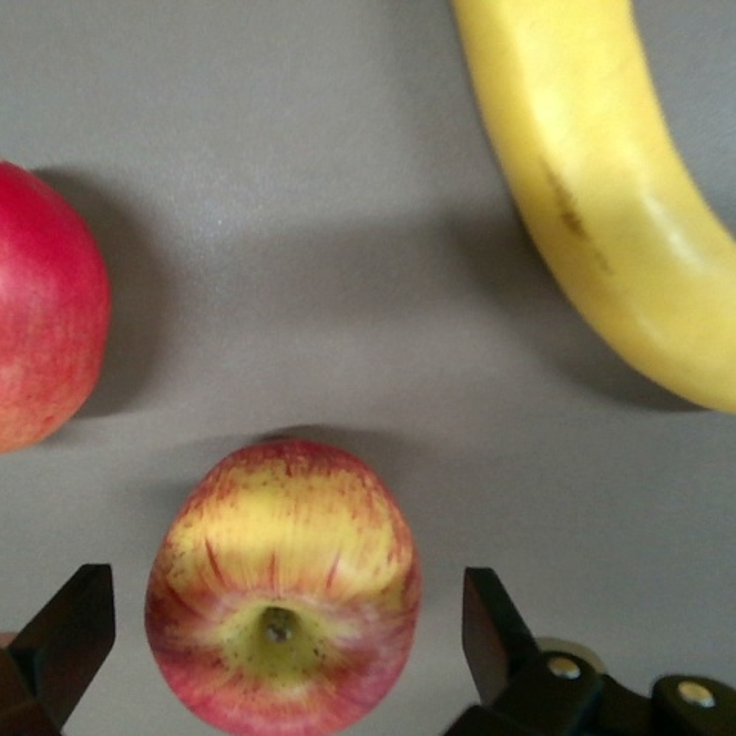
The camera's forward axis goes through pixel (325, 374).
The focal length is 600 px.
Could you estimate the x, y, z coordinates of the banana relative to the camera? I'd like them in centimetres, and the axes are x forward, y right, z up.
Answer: (14.7, 9.7, 1.2)
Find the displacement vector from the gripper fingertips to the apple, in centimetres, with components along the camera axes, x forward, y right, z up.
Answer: (-2.9, 0.1, 1.4)
